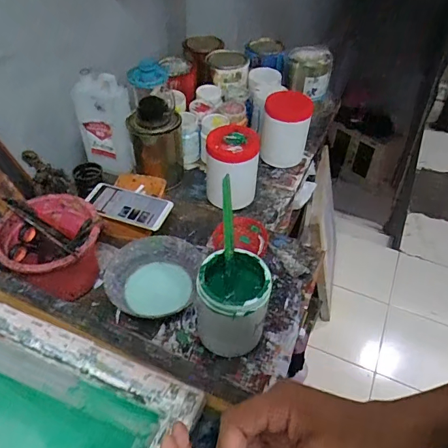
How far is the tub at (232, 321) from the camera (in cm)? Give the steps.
Edge pixels: (235, 248), (235, 357)
Physical size ≈ 15.9 cm
Size in the image = 357 − 248 = 109 px
Focal length ≈ 410 px
Distance = focal length × physical size / size in the image = 410 × 15.9 / 109 = 59.8 cm
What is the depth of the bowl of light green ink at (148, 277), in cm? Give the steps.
Edge pixels: (102, 277), (196, 277)
Physical size ≈ 15.5 cm
Size in the image = 196 − 102 = 94 px
Distance = focal length × physical size / size in the image = 410 × 15.5 / 94 = 67.6 cm
